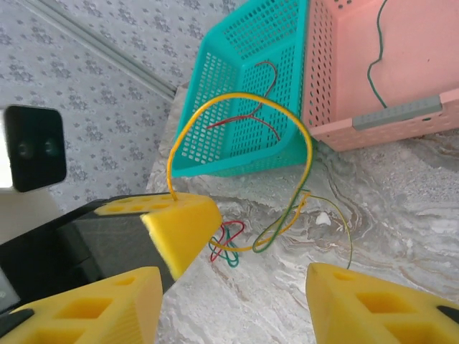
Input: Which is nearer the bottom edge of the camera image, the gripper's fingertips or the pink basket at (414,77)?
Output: the gripper's fingertips
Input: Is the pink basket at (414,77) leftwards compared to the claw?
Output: nope
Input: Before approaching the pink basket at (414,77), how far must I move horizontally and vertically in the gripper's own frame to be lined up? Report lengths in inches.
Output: right 9.4 in / up 1.2 in
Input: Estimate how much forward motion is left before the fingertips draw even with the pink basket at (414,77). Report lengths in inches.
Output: ~12.1 in
